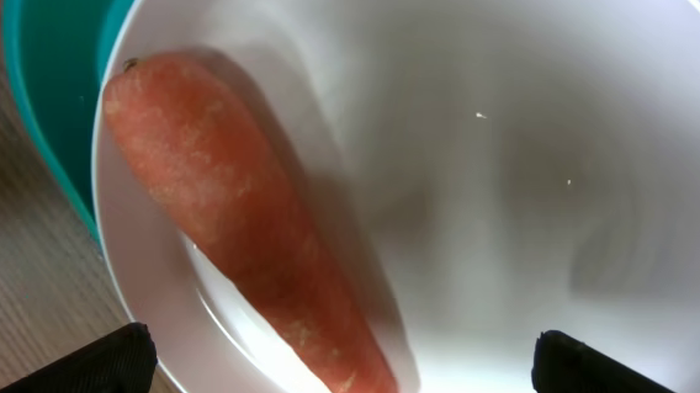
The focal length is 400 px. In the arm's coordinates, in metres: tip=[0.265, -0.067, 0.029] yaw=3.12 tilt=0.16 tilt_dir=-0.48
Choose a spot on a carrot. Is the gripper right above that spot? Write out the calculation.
Carrot: at (189, 137)
Spot straight below the gripper: (352, 296)
Offset right in the image ~ -0.034 m
Offset up in the image ~ 0.048 m
Image right, in the arm's axes = (cos(yaw), sin(yaw)) = (cos(3.12), sin(3.12)) = (-1.000, 0.022)
Image up, in the arm's axes = (-sin(yaw), cos(yaw)) = (-0.022, -1.000)
Move = offset right * image right + offset up * image up = -0.034 * (-1.000, 0.022) + 0.048 * (-0.022, -1.000) = (0.033, -0.049) m
Target = tip + move = (0.265, -0.067) + (0.033, -0.049) = (0.298, -0.116) m
Length of the move = sqrt(0.033**2 + (-0.049)**2) = 0.059 m
Lined up (within 0.02 m)? 0.059 >= 0.02, so no
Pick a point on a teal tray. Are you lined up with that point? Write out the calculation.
Teal tray: at (63, 17)
Spot straight below the gripper: (352, 296)
Offset right in the image ~ -0.085 m
Offset up in the image ~ 0.073 m
Image right, in the arm's axes = (cos(yaw), sin(yaw)) = (cos(3.12), sin(3.12)) = (-1.000, 0.022)
Image up, in the arm's axes = (-sin(yaw), cos(yaw)) = (-0.022, -1.000)
Move = offset right * image right + offset up * image up = -0.085 * (-1.000, 0.022) + 0.073 * (-0.022, -1.000) = (0.083, -0.075) m
Target = tip + move = (0.265, -0.067) + (0.083, -0.075) = (0.348, -0.142) m
Length of the move = sqrt(0.083**2 + (-0.075)**2) = 0.112 m
Lined up (within 0.02 m)? 0.112 >= 0.02, so no
